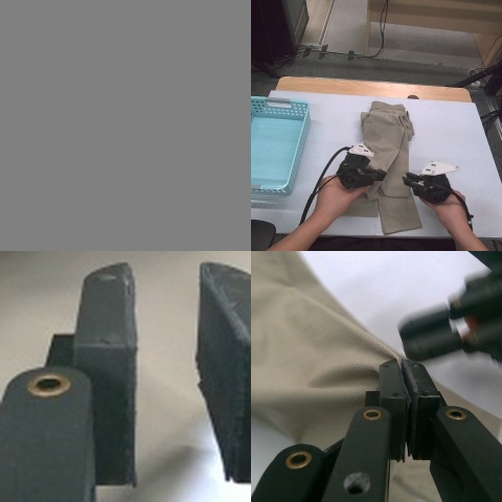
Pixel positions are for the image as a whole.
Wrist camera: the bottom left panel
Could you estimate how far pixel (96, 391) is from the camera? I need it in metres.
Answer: 0.077 m.
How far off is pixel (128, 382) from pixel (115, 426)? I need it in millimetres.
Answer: 7 mm.
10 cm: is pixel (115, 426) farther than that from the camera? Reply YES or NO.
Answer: NO.
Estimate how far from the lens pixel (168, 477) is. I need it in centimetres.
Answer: 13.8 cm.
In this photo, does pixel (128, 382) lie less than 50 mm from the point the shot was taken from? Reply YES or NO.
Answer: NO.
